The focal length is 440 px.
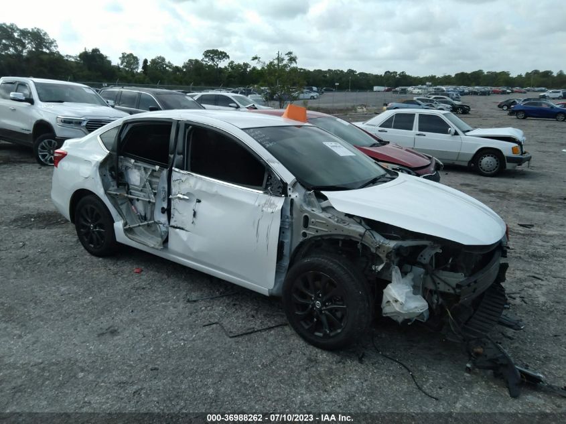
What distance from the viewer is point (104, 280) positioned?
4.56 meters

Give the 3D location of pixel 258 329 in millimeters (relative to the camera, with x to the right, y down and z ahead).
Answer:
(-202, 981, 3715)

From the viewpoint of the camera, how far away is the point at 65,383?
2998 mm

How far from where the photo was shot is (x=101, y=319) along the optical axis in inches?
150

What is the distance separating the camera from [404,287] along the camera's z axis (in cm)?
313

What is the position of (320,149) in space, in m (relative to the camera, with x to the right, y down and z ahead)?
(0.36, -0.60, 4.27)

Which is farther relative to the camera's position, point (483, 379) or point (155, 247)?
point (155, 247)

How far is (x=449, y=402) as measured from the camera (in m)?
2.89

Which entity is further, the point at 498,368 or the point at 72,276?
the point at 72,276

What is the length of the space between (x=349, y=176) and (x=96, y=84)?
2809 centimetres

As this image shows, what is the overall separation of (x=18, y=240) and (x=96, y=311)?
242 centimetres

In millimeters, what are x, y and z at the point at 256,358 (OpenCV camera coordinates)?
(-195, 1096, 3316)

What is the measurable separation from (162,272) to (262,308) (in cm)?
134

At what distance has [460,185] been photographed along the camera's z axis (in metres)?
10.3

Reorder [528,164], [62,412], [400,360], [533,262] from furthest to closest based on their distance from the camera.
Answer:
[528,164]
[533,262]
[400,360]
[62,412]

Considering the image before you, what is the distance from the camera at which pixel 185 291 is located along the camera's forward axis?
14.3 feet

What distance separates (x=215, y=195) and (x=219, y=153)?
401 millimetres

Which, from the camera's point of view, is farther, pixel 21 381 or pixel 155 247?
pixel 155 247

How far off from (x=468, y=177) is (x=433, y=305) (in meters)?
9.14

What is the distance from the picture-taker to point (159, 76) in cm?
6469

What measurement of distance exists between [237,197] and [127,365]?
1523 millimetres

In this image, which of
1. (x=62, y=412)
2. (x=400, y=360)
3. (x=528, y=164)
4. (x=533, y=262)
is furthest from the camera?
(x=528, y=164)

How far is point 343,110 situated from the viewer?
38.5 meters
